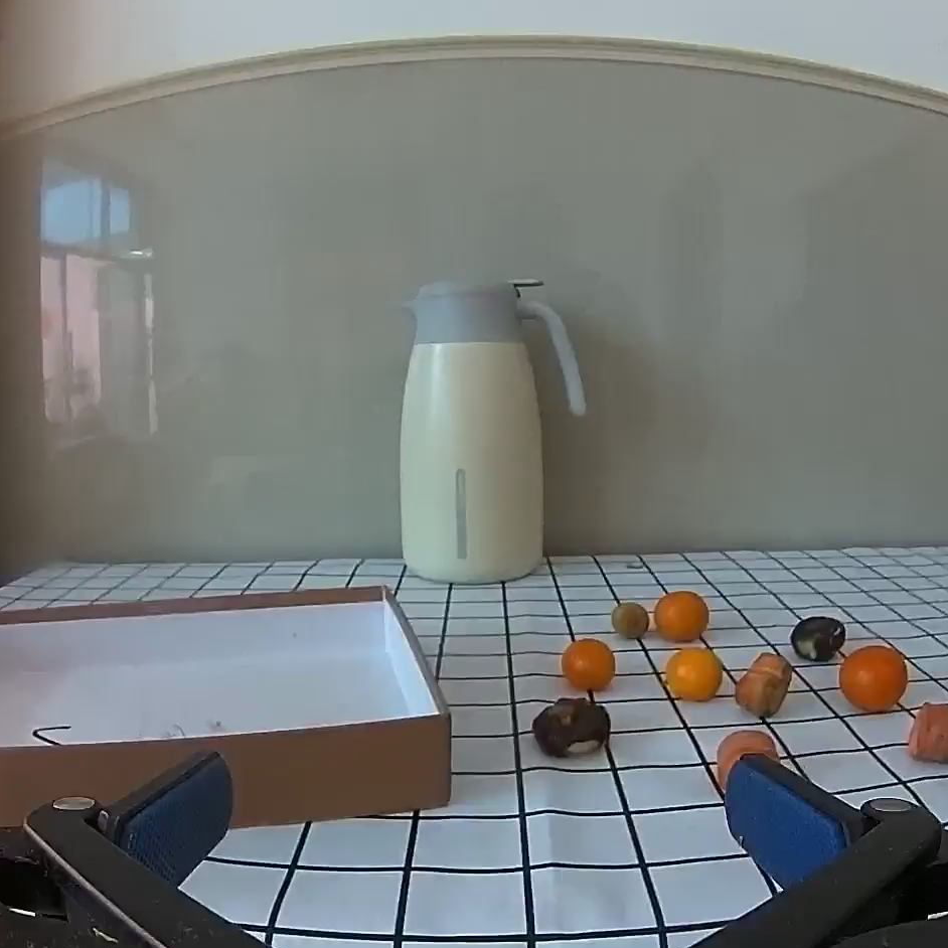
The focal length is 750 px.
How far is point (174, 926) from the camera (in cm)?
6.6
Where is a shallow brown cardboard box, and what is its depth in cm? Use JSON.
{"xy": [131, 759], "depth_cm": 28.9}
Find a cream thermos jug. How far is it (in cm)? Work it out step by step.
Pixel: (473, 432)
Endpoints: (481, 582), (502, 281)
Size in the image = sqrt((502 - 481)**2 + (582 - 281)**2) = 302 px
Actual size ~ 27.5 cm
Depth = focal length * actual size / size in the image = 750 * 27.5 / 302 = 68.3 cm
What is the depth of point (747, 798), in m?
0.124
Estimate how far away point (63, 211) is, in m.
0.713
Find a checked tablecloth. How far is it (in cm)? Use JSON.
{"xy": [483, 880], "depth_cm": 28.1}
